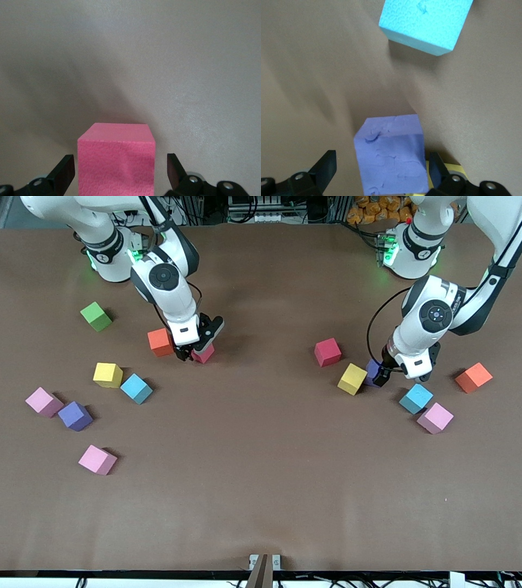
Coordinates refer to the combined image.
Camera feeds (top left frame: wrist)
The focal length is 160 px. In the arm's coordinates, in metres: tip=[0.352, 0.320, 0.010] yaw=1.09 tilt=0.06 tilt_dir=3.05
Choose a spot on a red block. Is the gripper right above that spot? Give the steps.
Red block: at (116, 158)
Spot straight below the gripper: (121, 156)
Gap right in the picture ≈ 0.001 m
Gap up in the picture ≈ 0.019 m
Picture right, in the arm's axes = (cos(yaw), sin(yaw)) = (cos(1.09), sin(1.09)) = (0.462, 0.887)
Picture up, in the arm's axes = (-sin(yaw), cos(yaw)) = (-0.887, 0.462)
Move = gap right * picture right + gap up * picture up = 0.001 * (0.462, 0.887) + 0.019 * (-0.887, 0.462) = (-0.016, 0.010) m
New position = tip + move = (0.352, 0.320) + (-0.016, 0.010) = (0.336, 0.330) m
Length of the move = sqrt((-0.016)^2 + 0.010^2) = 0.019 m
Lined up (within 0.02 m)? 0.019 < 0.02, so yes
